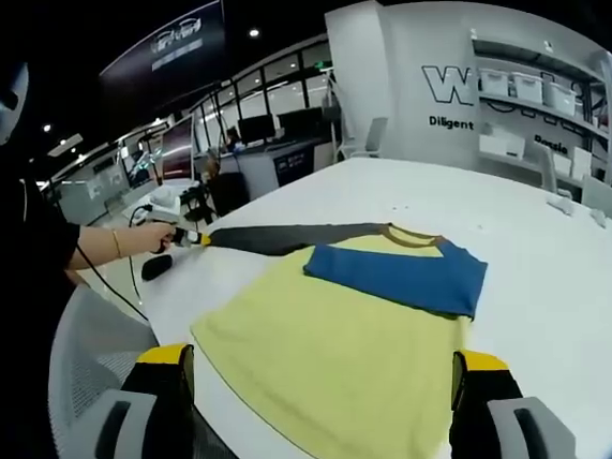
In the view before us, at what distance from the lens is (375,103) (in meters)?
2.16

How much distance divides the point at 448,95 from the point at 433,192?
2.14m

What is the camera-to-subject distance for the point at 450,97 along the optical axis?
179.9cm

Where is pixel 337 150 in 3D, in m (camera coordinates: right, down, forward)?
(0.367, -0.964, 2.622)

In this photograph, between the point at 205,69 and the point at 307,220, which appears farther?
the point at 205,69

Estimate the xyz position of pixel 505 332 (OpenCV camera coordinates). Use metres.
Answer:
(0.268, 0.134, 0.190)

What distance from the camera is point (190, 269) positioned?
471mm

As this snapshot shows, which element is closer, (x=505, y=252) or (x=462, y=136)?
(x=505, y=252)

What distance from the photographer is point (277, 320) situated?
1.006ft

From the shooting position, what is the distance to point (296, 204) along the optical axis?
69.9 centimetres

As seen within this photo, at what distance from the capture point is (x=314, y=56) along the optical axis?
295.0 centimetres

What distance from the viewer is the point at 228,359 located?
0.25m

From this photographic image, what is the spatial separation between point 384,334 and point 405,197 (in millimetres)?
472

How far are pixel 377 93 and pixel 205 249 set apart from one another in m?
2.43

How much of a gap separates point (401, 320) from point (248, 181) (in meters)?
2.55

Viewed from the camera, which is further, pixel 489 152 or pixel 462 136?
pixel 462 136

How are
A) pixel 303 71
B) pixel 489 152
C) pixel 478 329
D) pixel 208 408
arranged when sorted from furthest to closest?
pixel 303 71
pixel 489 152
pixel 478 329
pixel 208 408

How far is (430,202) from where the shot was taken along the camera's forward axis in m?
0.57

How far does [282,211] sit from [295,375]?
49.6 centimetres

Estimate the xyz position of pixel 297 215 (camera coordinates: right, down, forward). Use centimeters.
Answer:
(-2.3, -4.0, 62.2)

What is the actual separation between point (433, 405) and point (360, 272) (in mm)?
238

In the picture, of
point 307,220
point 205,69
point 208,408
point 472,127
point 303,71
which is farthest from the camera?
point 205,69

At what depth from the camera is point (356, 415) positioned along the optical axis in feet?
0.55
